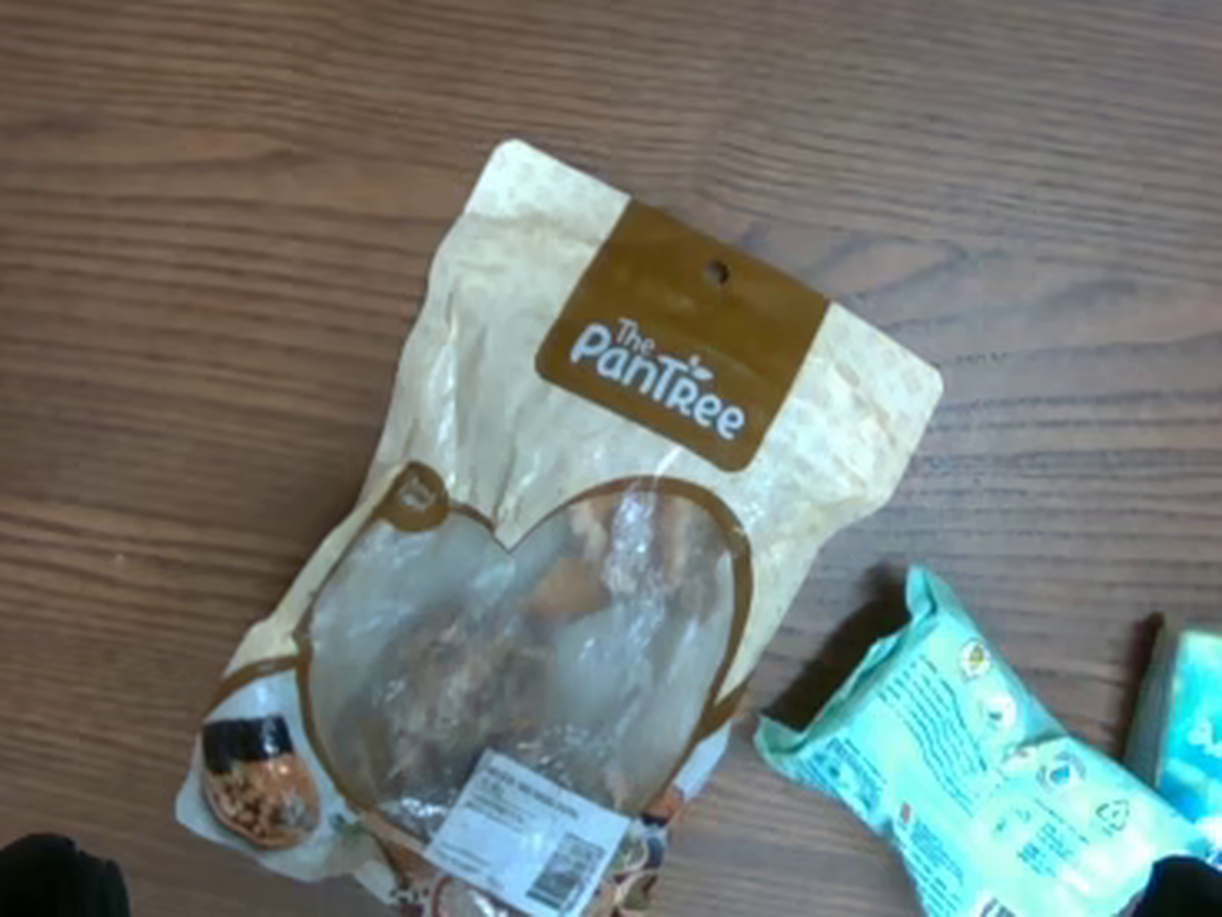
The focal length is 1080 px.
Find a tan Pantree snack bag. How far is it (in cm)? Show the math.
Pixel: (659, 416)
Edges: (395, 906), (727, 247)
Span in the image = sqrt((727 - 395)^2 + (906 - 247)^2) = 738 px
Physical span: about 21.7 cm
Depth = focal length * physical span / span in the image = 1080 * 21.7 / 738 = 31.8 cm
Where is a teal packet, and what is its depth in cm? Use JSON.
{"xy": [1027, 832], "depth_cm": 31.0}
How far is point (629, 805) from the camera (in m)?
0.315
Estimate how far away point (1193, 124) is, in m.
0.331
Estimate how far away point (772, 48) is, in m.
0.335
